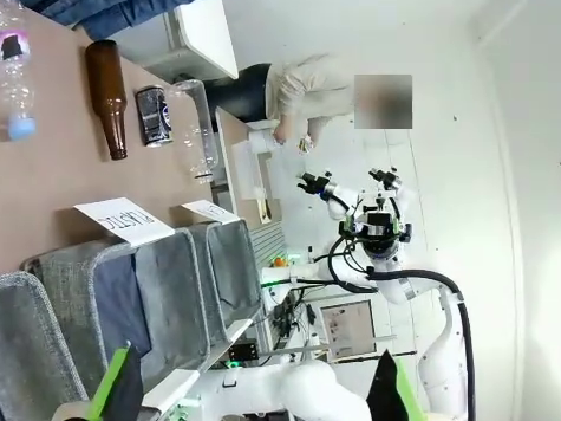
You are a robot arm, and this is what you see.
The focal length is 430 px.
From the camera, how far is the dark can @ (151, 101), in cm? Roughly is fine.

~76 centimetres

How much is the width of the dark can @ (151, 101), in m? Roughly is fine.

~0.05 metres

